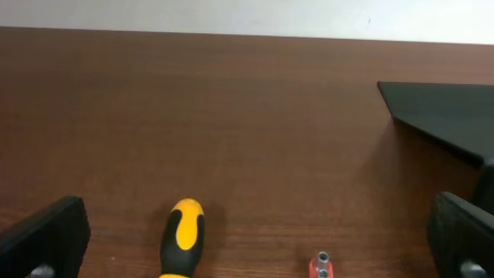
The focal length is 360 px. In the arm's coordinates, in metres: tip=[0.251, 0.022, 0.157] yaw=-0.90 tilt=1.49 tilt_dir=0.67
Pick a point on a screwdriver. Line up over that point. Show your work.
Screwdriver: at (182, 235)
Where the gripper would land: below the picture
Error right in the picture ≈ -0.051 m
Error up in the picture ≈ 0.097 m
Picture right, in the arm's axes = (cos(yaw), sin(yaw)) = (cos(-0.90), sin(-0.90)) = (0.622, -0.783)
Picture up, in the arm's axes = (-sin(yaw), cos(yaw)) = (0.783, 0.622)
Move = error right · picture right + error up · picture up = -0.051 · (0.622, -0.783) + 0.097 · (0.783, 0.622) = (0.044, 0.100) m
Goal = tip + move = (0.251, 0.022) + (0.044, 0.100) = (0.295, 0.122) m
Length of the move = √(0.044² + 0.100²) = 0.109 m
Lined up to begin with (within 0.02 m)? 0.109 ≥ 0.02, so no
